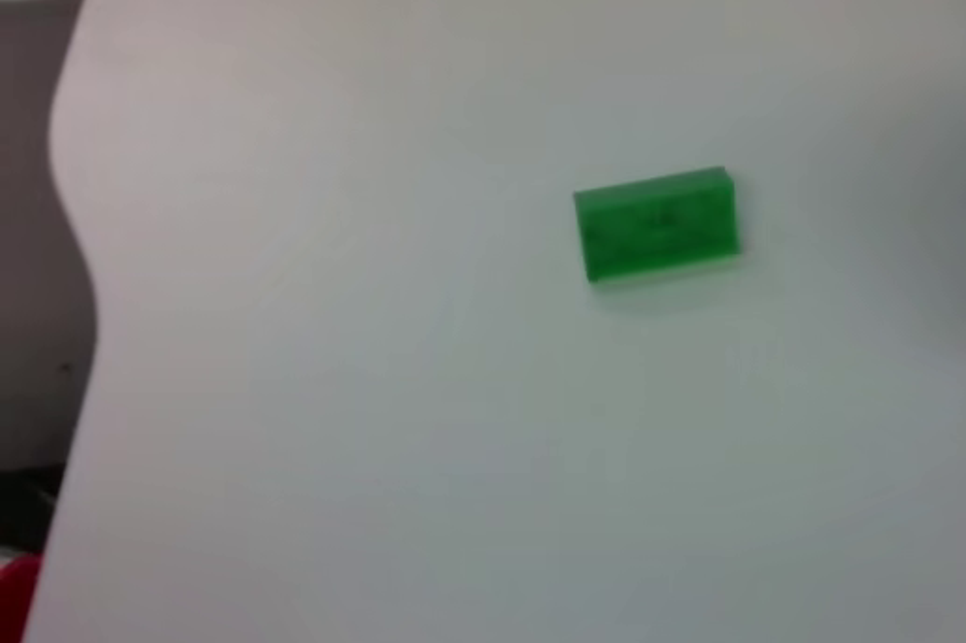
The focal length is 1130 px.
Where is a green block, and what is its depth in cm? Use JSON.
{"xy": [662, 223], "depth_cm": 22.4}
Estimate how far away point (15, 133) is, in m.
0.572
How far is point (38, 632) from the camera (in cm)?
20.9
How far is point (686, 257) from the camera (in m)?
0.227
